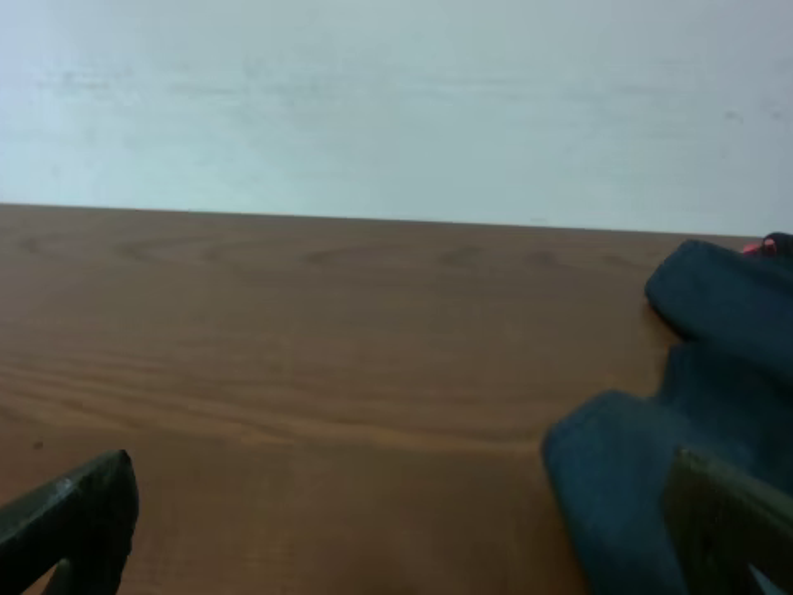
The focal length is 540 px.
### How far am I from the cloth at [790, 395], measured at the fingertips? Answer in mm.
309 mm, roughly.

